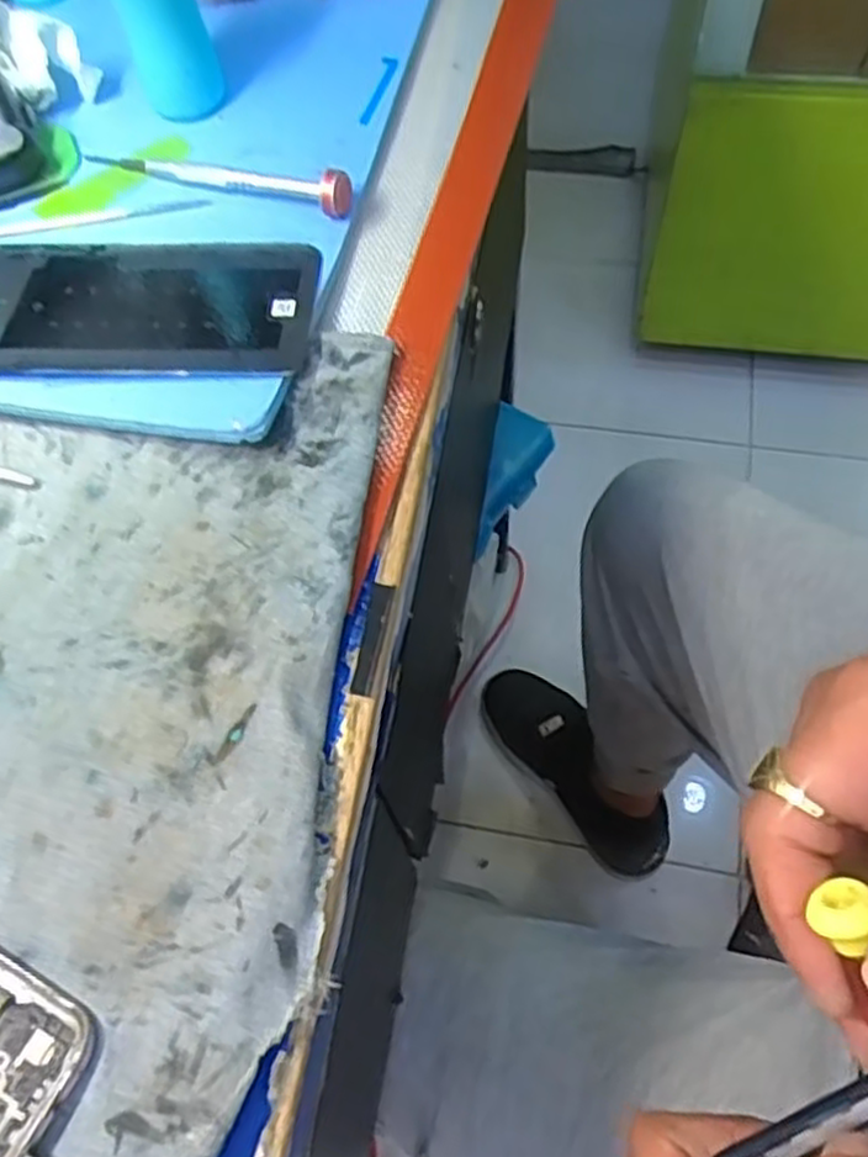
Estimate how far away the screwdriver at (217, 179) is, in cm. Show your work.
Opposite edges: (85, 160), (349, 176)
True size across the view ≈ 11.0 cm
Size in pixels = √((349 - 85)² + (176 - 160)²) = 264 px
Focal length ≈ 850 px
Distance from the camera = focal length · true size / size in pixels = 850 · 11.0 / 264 = 35.4 cm
